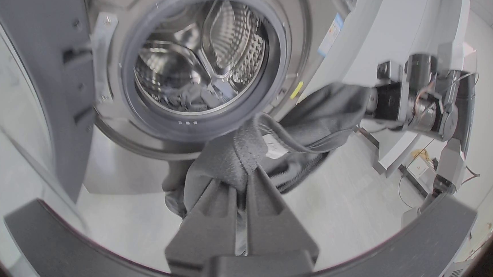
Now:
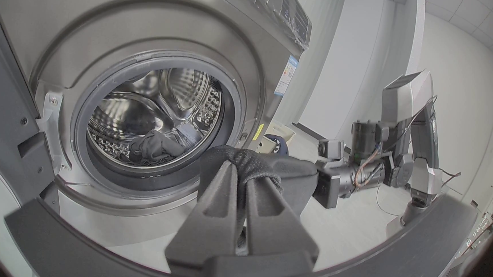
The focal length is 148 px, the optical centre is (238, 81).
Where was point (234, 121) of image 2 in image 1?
[277, 70]
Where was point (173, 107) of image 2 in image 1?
[212, 64]
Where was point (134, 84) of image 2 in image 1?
[176, 36]
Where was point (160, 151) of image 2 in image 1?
[198, 99]
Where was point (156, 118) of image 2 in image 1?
[194, 73]
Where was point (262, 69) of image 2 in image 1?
[310, 21]
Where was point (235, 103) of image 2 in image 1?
[281, 49]
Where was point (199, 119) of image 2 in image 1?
[235, 79]
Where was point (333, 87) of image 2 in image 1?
[369, 71]
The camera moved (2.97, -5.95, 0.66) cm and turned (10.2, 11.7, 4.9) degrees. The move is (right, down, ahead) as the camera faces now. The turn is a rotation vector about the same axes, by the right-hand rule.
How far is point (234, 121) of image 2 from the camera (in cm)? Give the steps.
In image 1: (277, 70)
Lens distortion: small
Corrected for the turn = (277, 70) rotated by (-10.2, -11.7, -4.9) degrees = (246, 94)
Parallax in y = 94 − 121 = -27 px
Pixels from centre = 94 − 81 = 13 px
Depth = (focal length × move down − pixels from centre × move ahead) / parallax = (148 × (-5.95) − 13 × 0.66) / (-27) = (-880.6 − 8.58) / (-27) = -889.18 / (-27) = 32.9 cm
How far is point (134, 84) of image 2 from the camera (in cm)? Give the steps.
In image 1: (176, 36)
Lens distortion: too large to triangulate
Depth by eye ≈ 41.2 cm
